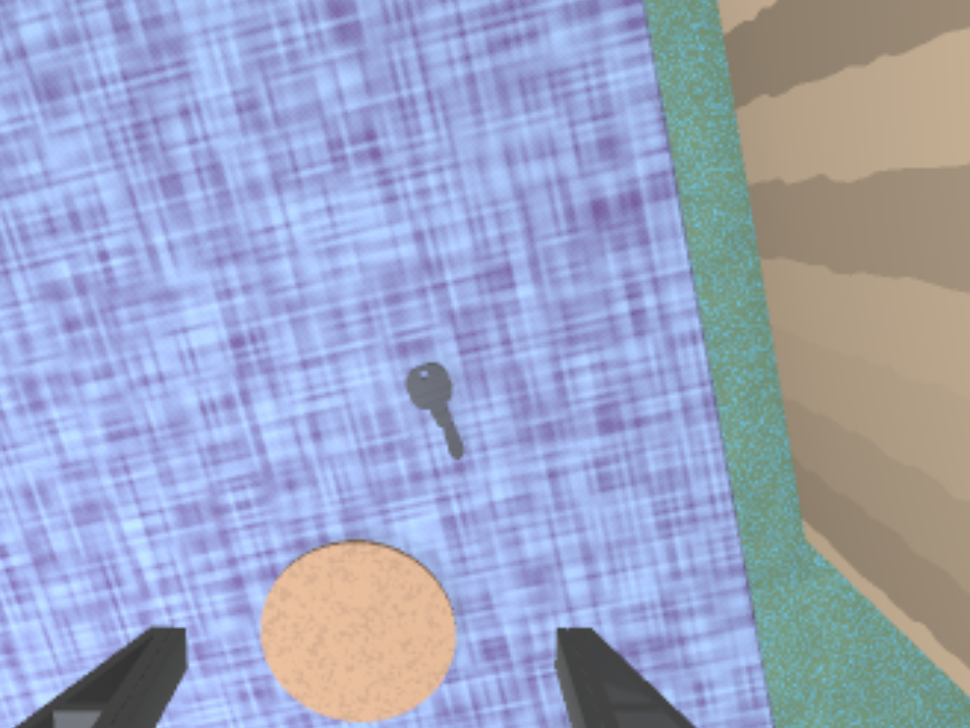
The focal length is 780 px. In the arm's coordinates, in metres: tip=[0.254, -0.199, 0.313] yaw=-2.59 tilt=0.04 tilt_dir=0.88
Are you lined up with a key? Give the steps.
Key: at (434, 402)
Going straight down, the gripper lands at: (428, 372)
Gap right in the image ≈ 0.003 m
Gap up in the image ≈ -0.015 m
Image right, in the arm's axes = (cos(yaw), sin(yaw)) = (cos(-2.59), sin(-2.59)) = (-0.852, -0.524)
Image up, in the arm's axes = (-sin(yaw), cos(yaw)) = (0.524, -0.852)
Move = gap right × image right + gap up × image up = 0.003 × (-0.852, -0.524) + (-0.015) × (0.524, -0.852) = (-0.010, 0.011) m
New position = tip + move = (0.254, -0.199) + (-0.010, 0.011) = (0.244, -0.188) m
Length of the move = √((-0.010)² + 0.011²) = 0.015 m
Lined up (within 0.02 m)? 0.015 < 0.02, so yes
